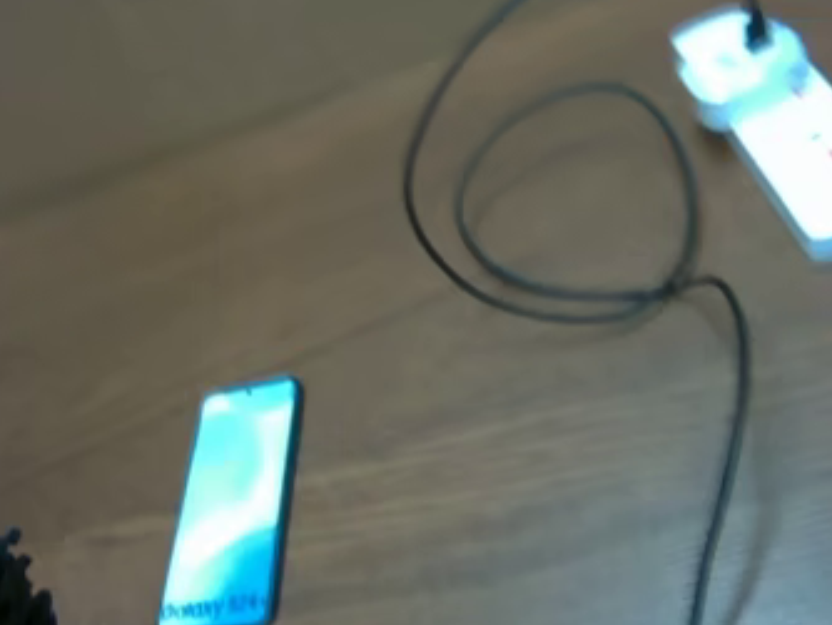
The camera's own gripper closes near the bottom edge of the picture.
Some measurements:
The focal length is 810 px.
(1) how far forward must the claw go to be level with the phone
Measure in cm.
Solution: 29.6
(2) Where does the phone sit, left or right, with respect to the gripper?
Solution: left
